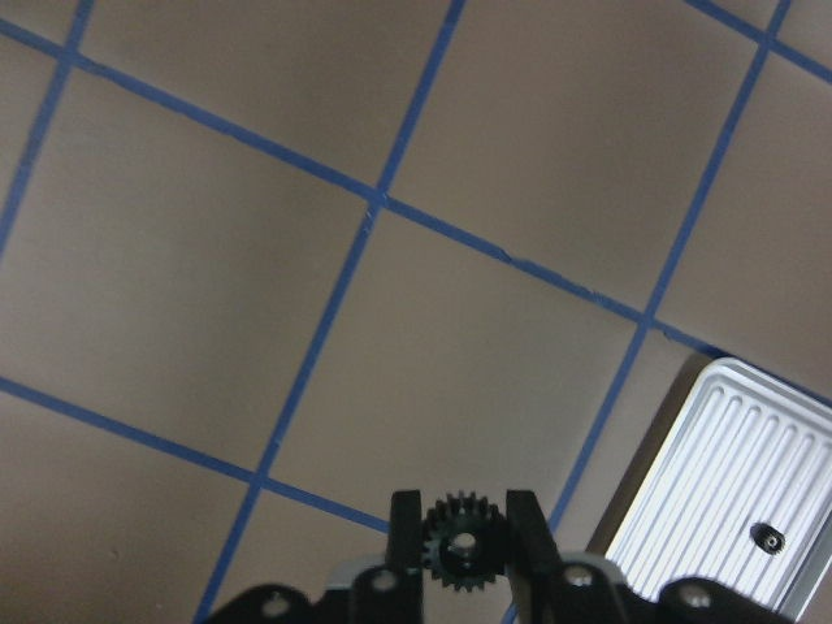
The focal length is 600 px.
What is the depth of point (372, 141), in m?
0.453
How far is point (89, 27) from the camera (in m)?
0.423
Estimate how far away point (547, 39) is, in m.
0.457
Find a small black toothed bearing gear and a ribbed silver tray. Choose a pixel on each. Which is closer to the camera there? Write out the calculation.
Small black toothed bearing gear: pixel (463, 529), depth ≈ 14.6 cm
Ribbed silver tray: pixel (744, 460), depth ≈ 51.7 cm
Depths: 14.6 < 51.7
Closer: small black toothed bearing gear
